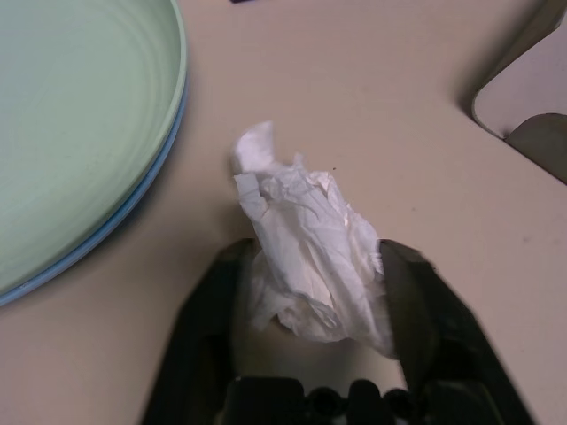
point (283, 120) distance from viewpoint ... 166 mm
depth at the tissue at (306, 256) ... 103 mm
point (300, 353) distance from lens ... 130 mm
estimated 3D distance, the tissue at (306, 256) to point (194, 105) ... 101 mm
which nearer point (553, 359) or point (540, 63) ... point (553, 359)
